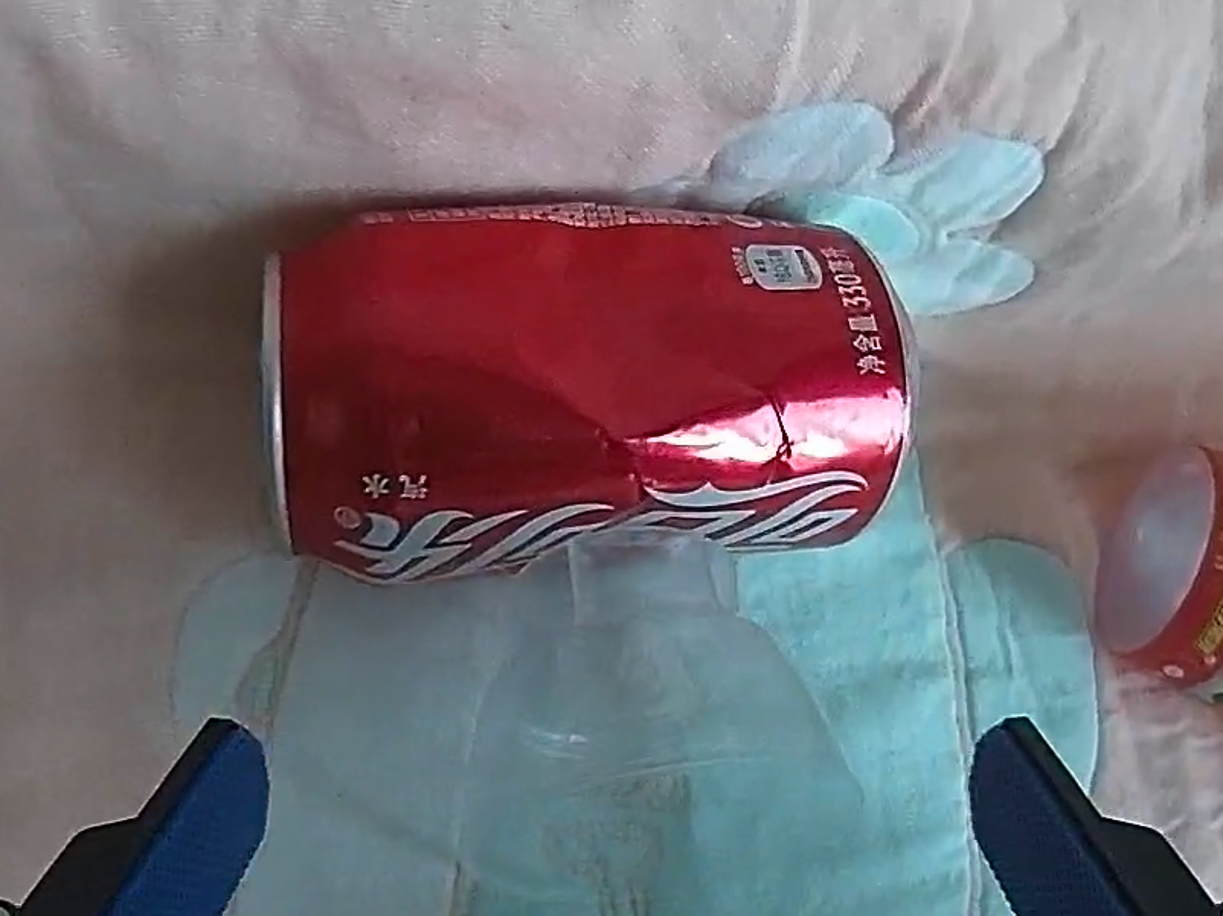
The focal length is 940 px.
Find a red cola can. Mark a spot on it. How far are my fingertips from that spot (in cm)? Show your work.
Where the fingertips would meet: pixel (621, 717), depth ≈ 13.1 cm
Red cola can: pixel (482, 384), depth ≈ 13.7 cm
Ahead = object depth − fingertip depth = 13.7 − 13.1 = 0.6 cm
Right of the fingertips ≈ -2.0 cm
Down from the fingertips ≈ -4.8 cm
Straight-line distance = √(ahead² + right² + down²) = √(0.6² + (-2.0)² + (-4.8)²) = 5.2 cm
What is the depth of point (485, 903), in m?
0.155
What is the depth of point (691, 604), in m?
0.191
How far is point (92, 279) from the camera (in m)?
0.154
